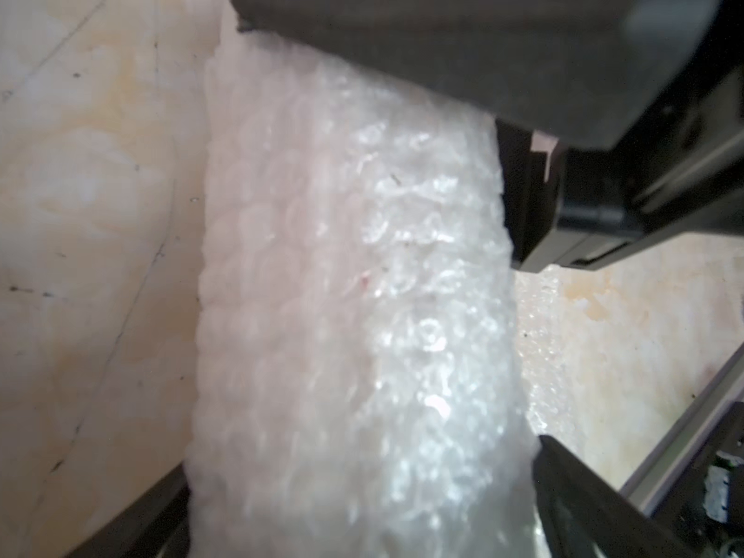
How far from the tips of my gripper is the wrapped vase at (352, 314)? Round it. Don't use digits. Six centimetres.
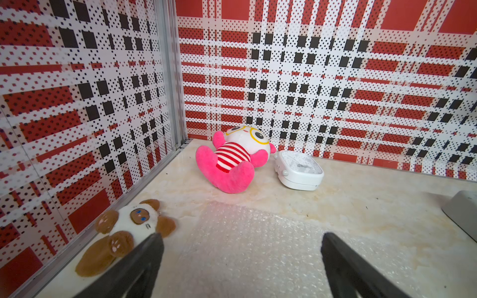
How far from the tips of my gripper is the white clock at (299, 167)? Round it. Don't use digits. Twenty-eight centimetres.
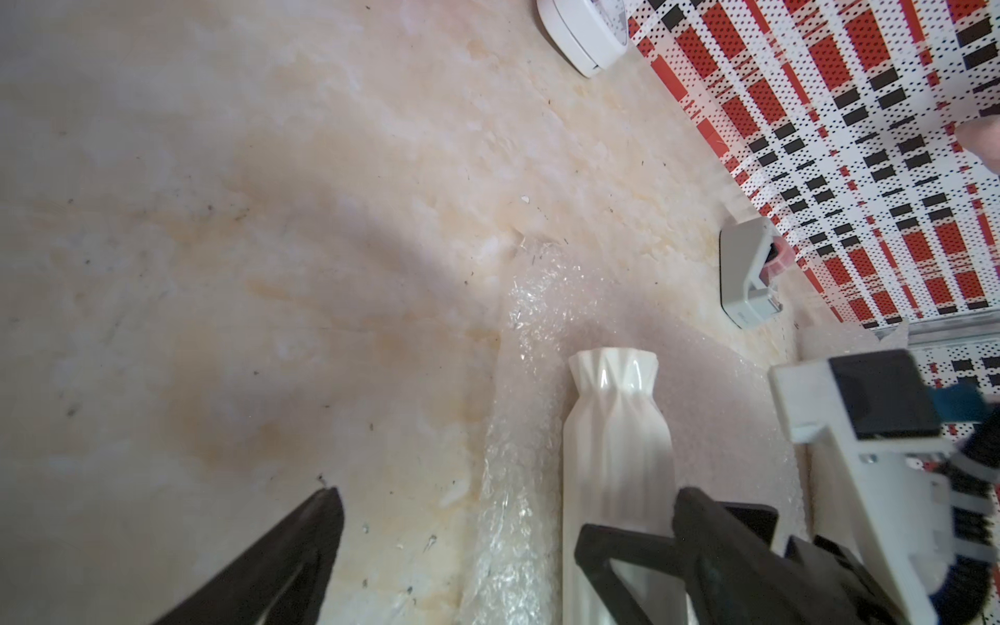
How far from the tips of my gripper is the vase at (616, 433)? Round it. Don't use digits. Eleven centimetres.
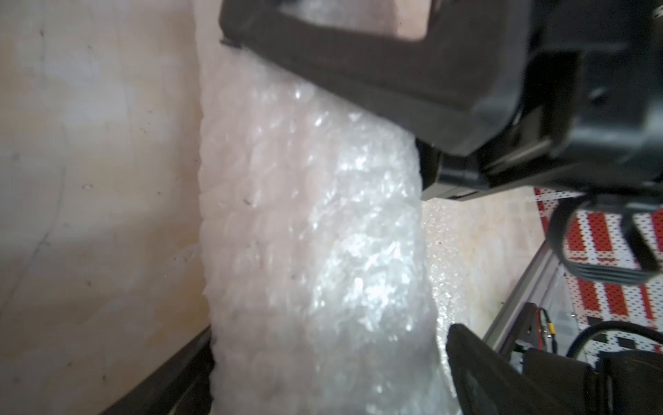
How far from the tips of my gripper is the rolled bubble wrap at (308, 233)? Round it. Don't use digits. Five centimetres.
